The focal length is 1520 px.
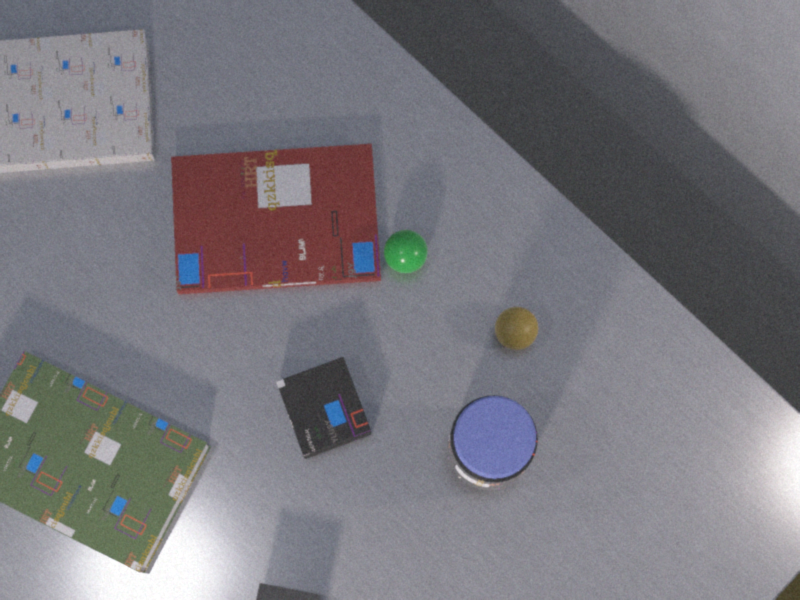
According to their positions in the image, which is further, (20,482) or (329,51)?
(329,51)

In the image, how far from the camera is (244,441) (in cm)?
150.2

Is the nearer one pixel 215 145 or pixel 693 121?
pixel 215 145

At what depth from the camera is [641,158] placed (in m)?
1.876

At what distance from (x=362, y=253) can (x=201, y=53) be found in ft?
0.906

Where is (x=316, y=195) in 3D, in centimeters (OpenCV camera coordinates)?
(-8.4, -10.5, 153.7)

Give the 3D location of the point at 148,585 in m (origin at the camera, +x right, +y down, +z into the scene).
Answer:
(-0.243, 0.276, 1.473)

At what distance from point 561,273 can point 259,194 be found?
1.033 ft

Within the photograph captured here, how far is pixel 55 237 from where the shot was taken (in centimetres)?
154.5

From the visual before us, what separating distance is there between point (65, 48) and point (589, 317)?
1.970ft

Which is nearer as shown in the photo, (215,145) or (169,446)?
(169,446)

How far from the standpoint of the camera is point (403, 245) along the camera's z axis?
4.917ft

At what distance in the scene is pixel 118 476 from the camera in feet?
4.795

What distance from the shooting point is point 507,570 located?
4.846 ft

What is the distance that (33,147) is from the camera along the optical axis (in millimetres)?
1539

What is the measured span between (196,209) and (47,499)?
321 mm

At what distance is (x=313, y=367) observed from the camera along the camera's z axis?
4.865 feet

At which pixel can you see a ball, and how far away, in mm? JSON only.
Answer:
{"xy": [405, 251], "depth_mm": 1498}
